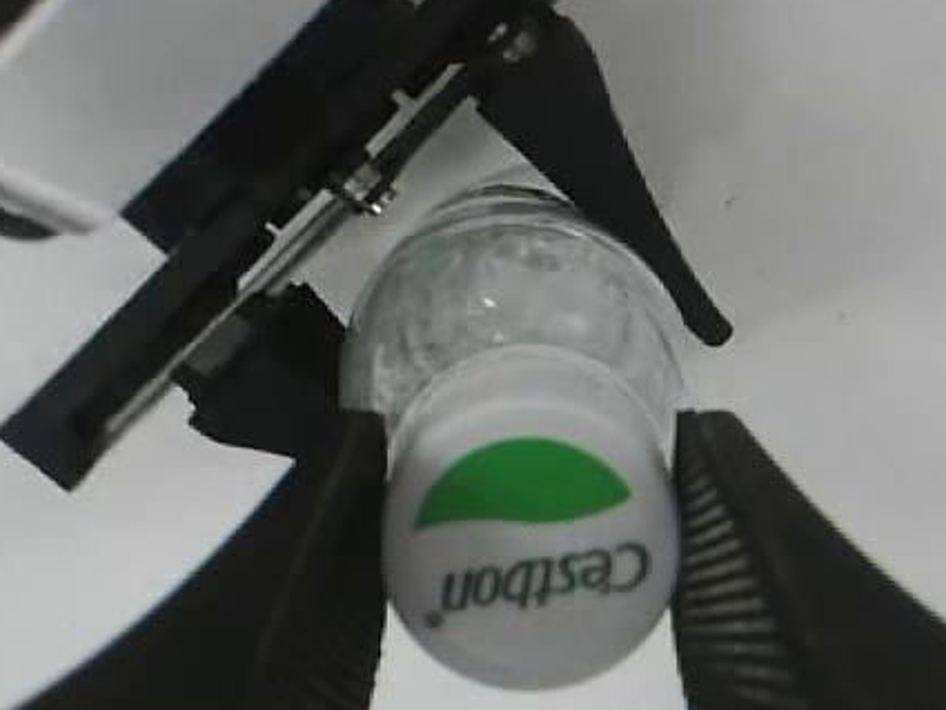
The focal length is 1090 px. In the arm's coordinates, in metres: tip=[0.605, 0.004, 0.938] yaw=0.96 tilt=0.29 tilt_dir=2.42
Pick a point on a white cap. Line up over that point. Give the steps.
White cap: pixel (528, 541)
Going straight down, the gripper lands at: (533, 495)
Offset right in the picture ≈ -0.001 m
Offset up in the picture ≈ 0.001 m
Picture right, in the arm's axes = (cos(yaw), sin(yaw)) = (cos(0.96), sin(0.96)) = (0.574, 0.819)
Picture up, in the arm's axes = (-sin(yaw), cos(yaw)) = (-0.819, 0.574)
Move = offset right * picture right + offset up * picture up = -0.001 * (0.574, 0.819) + 0.001 * (-0.819, 0.574) = (-0.001, 0.000) m
Target = tip + move = (0.605, 0.004) + (-0.001, 0.000) = (0.604, 0.004) m
Length of the move = sqrt((-0.001)^2 + 0.000^2) = 0.001 m
Lined up before the move (within 0.02 m)? 0.001 < 0.02, so yes
